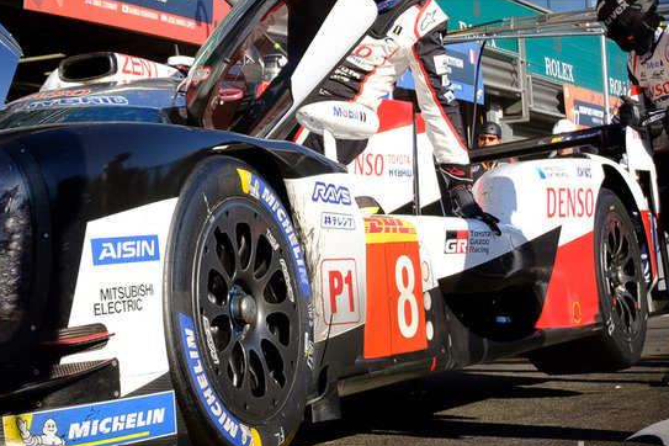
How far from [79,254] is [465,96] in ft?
44.4

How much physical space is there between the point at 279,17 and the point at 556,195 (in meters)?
1.95

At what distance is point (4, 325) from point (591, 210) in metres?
3.55

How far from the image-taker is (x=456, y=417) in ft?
15.2

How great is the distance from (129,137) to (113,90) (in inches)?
47.0

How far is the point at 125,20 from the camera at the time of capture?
10.2 m

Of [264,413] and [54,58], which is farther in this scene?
[54,58]

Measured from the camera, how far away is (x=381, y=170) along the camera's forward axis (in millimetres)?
4860

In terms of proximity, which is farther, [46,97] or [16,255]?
[46,97]

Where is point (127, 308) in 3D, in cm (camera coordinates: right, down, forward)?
(-49, 20, 254)

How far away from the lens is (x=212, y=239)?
2.82 meters

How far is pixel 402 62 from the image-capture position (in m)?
4.89

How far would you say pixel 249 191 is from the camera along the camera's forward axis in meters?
3.04

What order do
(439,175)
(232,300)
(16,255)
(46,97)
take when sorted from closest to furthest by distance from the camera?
(16,255) → (232,300) → (46,97) → (439,175)

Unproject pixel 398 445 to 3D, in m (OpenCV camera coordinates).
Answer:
(0.23, 0.80, 3.90)

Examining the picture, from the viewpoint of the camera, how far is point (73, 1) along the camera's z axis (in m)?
9.63

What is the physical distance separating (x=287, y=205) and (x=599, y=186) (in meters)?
2.61

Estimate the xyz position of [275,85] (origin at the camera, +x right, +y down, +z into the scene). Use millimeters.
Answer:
(-202, -469, 3647)

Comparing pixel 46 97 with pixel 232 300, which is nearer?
pixel 232 300

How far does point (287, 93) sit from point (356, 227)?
54 centimetres

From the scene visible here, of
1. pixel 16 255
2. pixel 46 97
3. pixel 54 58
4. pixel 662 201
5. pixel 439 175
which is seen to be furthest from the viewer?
pixel 54 58

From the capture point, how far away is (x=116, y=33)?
1069 cm

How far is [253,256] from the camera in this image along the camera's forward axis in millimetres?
2997
